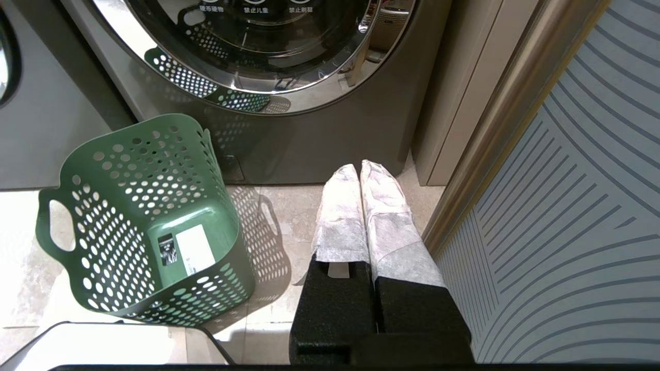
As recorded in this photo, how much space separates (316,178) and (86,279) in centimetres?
55.6

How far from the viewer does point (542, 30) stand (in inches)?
10.14

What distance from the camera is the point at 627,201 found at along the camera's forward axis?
21.1 cm

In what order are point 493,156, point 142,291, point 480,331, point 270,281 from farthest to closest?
point 270,281
point 142,291
point 480,331
point 493,156

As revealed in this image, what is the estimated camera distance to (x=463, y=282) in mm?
470

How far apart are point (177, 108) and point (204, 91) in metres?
0.109

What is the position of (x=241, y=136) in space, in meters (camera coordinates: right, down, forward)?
(-0.213, -0.120, 0.791)

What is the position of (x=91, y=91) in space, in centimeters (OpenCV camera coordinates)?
(-52.3, -20.8, 71.9)

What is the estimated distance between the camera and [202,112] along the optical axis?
28.80 inches

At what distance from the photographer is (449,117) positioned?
0.732 meters

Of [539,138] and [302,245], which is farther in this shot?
[302,245]

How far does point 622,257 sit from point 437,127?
0.605 meters

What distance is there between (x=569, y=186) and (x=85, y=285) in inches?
26.11

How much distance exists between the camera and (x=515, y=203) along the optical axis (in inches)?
13.36

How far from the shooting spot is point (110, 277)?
23.98 inches

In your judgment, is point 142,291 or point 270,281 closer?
point 142,291

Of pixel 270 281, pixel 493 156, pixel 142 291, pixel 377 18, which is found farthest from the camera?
pixel 270 281

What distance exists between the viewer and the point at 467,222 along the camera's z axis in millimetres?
453

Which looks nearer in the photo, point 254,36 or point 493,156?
point 493,156

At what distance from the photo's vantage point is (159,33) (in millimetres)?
573

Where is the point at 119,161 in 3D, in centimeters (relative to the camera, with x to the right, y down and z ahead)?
(-46.3, -5.6, 72.2)

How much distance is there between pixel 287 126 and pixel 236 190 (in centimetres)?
29.5

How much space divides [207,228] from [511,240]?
29.56 inches
